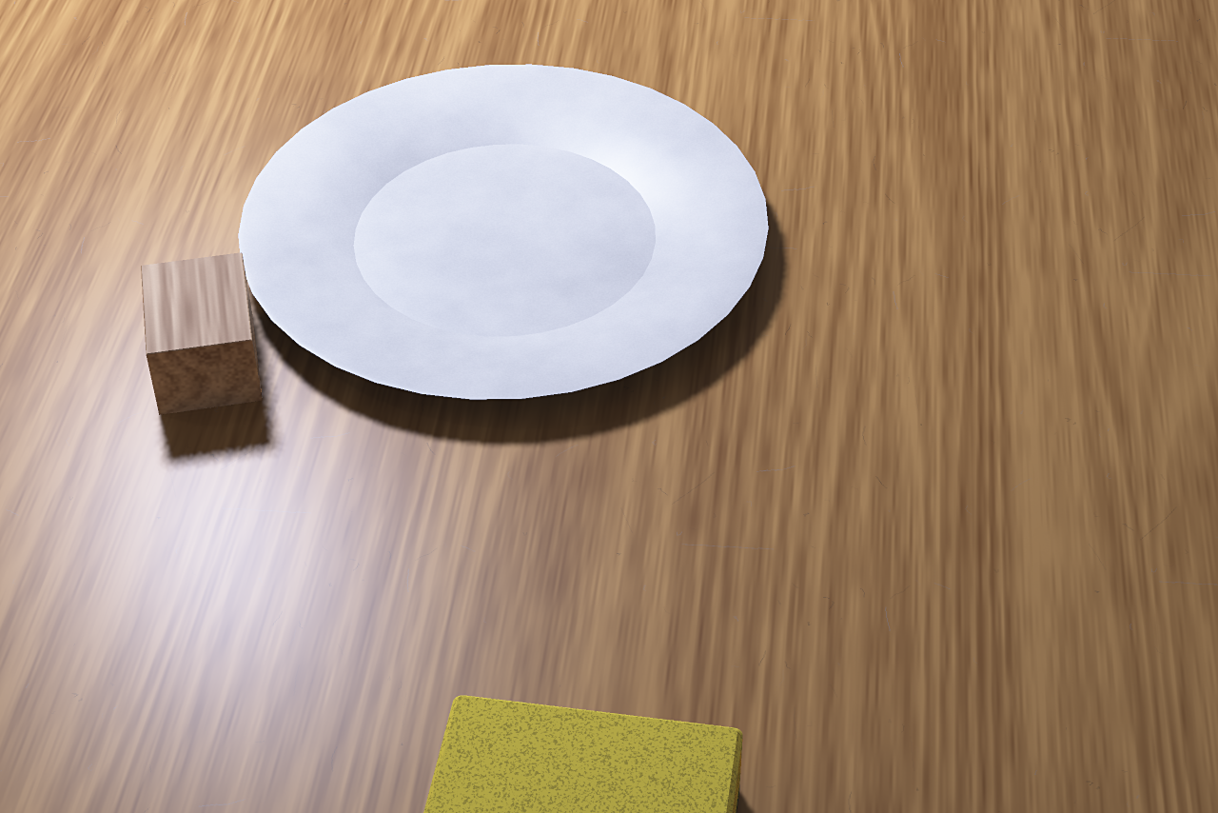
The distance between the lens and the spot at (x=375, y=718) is 815 millimetres.
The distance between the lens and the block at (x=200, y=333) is 919 millimetres.
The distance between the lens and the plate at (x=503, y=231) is 1019 millimetres.
